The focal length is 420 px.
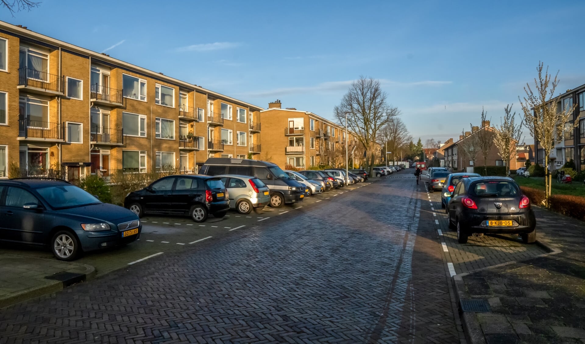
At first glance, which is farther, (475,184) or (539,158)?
(539,158)

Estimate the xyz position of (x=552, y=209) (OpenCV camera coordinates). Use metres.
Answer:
(9.60, 1.39, 15.58)

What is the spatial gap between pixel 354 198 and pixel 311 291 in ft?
61.3

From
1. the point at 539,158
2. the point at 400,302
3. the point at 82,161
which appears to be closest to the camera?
the point at 400,302

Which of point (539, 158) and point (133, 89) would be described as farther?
point (539, 158)

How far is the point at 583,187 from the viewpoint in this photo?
88.1ft

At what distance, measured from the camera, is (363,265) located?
7.97 metres

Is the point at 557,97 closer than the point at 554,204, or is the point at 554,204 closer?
the point at 554,204

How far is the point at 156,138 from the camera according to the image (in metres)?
35.6

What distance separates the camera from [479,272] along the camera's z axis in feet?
23.1

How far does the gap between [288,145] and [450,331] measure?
5679 cm

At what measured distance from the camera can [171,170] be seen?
73.4 ft

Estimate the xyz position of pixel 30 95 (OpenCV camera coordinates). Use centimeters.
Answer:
(-1536, -451, 2475)

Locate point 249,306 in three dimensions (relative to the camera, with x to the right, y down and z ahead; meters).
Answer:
(-0.57, 1.77, 5.54)

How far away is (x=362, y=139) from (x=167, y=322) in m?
53.6

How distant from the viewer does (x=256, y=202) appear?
16.3 m

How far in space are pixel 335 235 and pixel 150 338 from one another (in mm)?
7483

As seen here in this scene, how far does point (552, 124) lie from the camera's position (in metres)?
17.5

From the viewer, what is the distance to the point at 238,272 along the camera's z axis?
736cm

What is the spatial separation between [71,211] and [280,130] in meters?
53.3

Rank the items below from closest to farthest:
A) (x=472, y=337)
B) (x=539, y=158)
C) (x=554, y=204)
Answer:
(x=472, y=337) → (x=554, y=204) → (x=539, y=158)

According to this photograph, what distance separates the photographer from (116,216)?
8758 millimetres

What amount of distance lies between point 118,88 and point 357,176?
24747 millimetres
